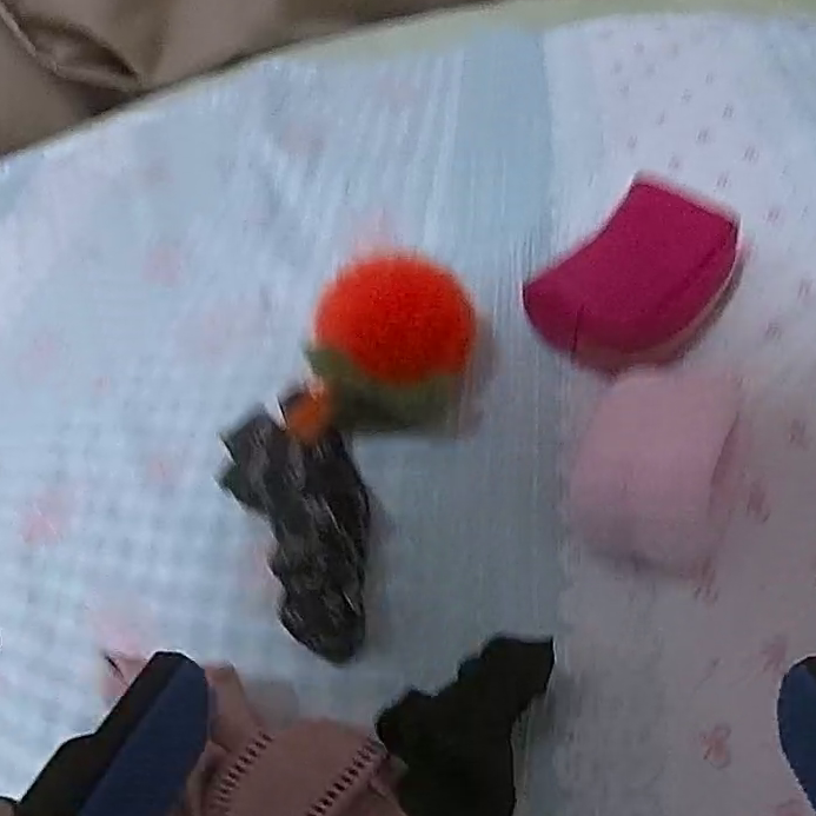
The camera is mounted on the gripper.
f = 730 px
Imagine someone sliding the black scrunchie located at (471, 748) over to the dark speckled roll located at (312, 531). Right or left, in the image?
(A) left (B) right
(A) left
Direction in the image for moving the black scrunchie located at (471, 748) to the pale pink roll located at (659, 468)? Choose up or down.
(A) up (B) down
(A) up
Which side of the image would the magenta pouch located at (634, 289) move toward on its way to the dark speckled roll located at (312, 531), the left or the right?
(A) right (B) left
(B) left
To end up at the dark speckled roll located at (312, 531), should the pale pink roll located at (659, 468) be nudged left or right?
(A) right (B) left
(B) left
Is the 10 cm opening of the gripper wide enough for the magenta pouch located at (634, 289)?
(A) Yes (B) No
(A) Yes
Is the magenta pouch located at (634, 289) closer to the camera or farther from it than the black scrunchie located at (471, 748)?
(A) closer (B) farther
(B) farther
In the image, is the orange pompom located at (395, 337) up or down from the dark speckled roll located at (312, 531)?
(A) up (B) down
(A) up
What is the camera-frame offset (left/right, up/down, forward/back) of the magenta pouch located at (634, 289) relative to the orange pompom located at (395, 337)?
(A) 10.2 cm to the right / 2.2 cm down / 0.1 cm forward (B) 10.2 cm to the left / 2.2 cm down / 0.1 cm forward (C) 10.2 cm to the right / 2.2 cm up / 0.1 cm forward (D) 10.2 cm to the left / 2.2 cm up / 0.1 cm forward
(C) 10.2 cm to the right / 2.2 cm up / 0.1 cm forward
